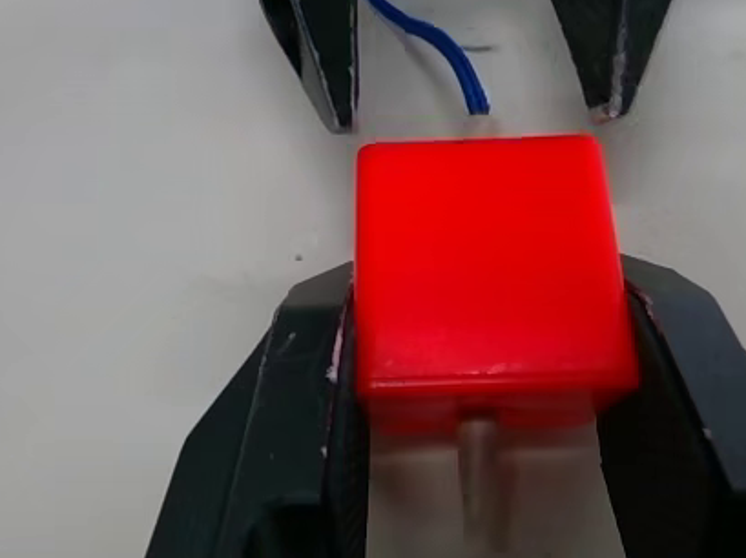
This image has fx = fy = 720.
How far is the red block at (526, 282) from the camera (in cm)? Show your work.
Real size ~ 2.8 cm
Endpoints: (355, 290), (620, 279)
Apparent size = sqrt((620 - 355)**2 + (290 - 279)**2) = 265 px
Distance = focal length * real size / apparent size = 720 * 2.8 / 265 = 7.6 cm
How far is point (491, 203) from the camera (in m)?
0.081
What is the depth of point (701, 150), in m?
0.113
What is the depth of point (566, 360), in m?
0.072
